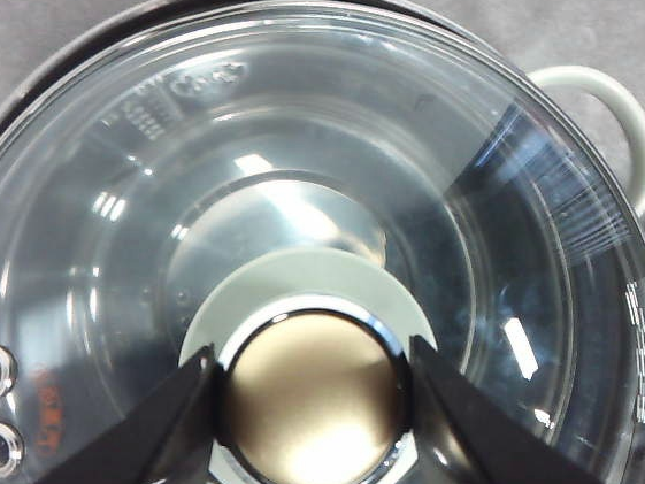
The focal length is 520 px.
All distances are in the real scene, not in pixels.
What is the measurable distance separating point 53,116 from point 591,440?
22.0 centimetres

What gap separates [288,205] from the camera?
28.8cm

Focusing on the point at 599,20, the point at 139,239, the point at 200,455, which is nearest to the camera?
the point at 200,455

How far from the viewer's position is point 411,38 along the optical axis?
179 mm

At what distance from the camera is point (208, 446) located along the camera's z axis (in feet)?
0.371

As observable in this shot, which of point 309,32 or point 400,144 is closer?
point 309,32

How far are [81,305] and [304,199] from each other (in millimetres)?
124

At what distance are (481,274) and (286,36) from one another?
0.507 feet

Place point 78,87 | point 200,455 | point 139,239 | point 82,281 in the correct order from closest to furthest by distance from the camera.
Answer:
point 200,455, point 78,87, point 82,281, point 139,239

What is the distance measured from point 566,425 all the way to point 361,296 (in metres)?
0.122

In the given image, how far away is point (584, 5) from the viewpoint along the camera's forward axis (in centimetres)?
32.5

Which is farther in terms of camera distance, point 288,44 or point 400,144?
point 400,144

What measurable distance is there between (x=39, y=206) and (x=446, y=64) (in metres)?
0.153

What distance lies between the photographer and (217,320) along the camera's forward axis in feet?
0.445

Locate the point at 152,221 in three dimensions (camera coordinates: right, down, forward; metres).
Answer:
(-0.083, -0.010, 0.255)

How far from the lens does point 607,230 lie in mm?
193

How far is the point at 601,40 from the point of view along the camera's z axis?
12.82 inches

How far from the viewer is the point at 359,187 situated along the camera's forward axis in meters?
0.282

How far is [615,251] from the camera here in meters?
0.192

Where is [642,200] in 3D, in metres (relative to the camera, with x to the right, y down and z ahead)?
(0.123, -0.016, 0.202)

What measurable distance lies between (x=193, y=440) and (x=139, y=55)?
0.127 m

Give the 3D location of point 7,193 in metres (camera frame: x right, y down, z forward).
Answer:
(-0.105, -0.016, 0.175)
